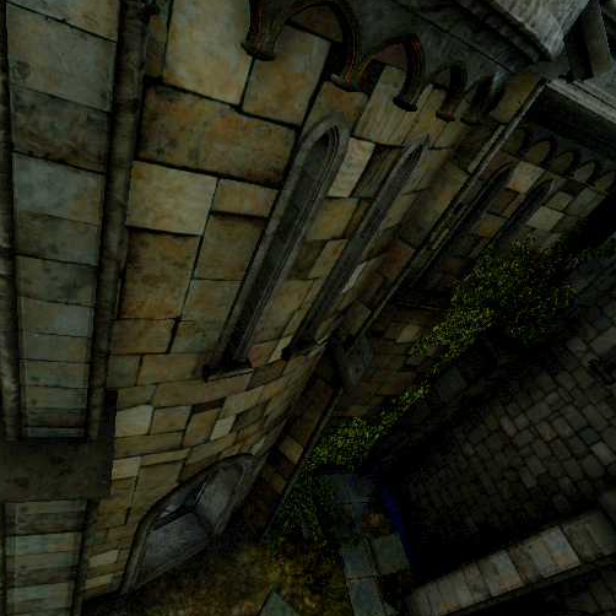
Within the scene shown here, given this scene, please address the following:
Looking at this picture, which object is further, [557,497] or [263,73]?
[557,497]

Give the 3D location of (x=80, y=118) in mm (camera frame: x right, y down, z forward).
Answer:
(-1023, -850, 1698)

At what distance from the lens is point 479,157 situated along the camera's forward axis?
407 centimetres

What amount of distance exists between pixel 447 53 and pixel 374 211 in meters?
1.36

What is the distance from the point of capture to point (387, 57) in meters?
2.39

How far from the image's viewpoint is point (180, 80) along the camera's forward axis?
1989mm

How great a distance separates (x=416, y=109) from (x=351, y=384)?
395 centimetres

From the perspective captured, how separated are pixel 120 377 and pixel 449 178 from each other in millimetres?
3854

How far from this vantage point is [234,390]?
14.7ft

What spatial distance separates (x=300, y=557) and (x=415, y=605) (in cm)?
269

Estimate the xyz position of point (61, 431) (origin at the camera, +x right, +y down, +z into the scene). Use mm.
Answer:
(-2129, 1066, 3261)

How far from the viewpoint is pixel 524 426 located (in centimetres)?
838

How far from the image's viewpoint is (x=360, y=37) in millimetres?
2108

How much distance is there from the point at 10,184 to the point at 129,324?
1442mm

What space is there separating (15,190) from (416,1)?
230 cm

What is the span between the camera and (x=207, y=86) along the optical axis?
206cm

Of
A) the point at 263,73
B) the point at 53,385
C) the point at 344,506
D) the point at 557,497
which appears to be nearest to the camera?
the point at 263,73

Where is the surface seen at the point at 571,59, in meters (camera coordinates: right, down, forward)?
(2.19, -2.08, 3.44)

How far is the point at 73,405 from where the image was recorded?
3.06m

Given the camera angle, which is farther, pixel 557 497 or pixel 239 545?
pixel 239 545

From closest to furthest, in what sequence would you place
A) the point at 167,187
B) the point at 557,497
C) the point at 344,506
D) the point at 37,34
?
the point at 37,34, the point at 167,187, the point at 557,497, the point at 344,506

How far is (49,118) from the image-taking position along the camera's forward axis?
65.6 inches

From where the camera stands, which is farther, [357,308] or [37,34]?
[357,308]
